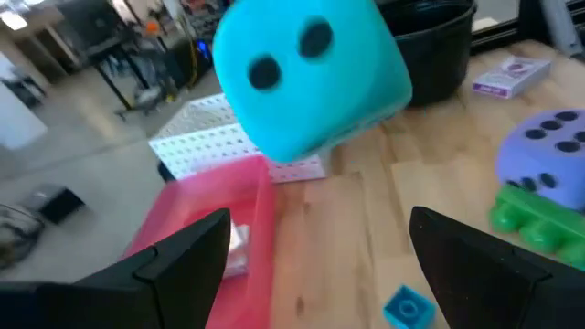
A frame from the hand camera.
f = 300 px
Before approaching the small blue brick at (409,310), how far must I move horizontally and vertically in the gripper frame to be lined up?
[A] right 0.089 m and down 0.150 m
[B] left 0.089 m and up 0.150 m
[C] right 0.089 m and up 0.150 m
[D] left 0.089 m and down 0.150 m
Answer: [A] right 0.089 m and down 0.150 m
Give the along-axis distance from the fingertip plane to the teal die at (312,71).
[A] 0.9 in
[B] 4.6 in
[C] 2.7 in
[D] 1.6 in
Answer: [D] 1.6 in
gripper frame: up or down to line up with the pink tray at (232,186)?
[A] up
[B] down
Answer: [B] down
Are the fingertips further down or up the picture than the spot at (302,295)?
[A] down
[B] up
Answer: [B] up
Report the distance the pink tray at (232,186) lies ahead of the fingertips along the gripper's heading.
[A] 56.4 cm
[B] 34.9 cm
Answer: [B] 34.9 cm
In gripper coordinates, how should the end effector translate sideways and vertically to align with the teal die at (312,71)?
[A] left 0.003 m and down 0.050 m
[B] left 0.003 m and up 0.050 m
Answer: [B] left 0.003 m and up 0.050 m
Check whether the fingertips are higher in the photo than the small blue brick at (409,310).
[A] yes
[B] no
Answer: [A] yes
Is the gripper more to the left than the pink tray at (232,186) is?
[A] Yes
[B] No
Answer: [B] No
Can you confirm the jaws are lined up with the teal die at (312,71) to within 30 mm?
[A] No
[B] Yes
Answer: [A] No
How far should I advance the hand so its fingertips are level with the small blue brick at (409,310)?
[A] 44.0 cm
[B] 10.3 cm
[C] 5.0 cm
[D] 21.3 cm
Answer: [B] 10.3 cm
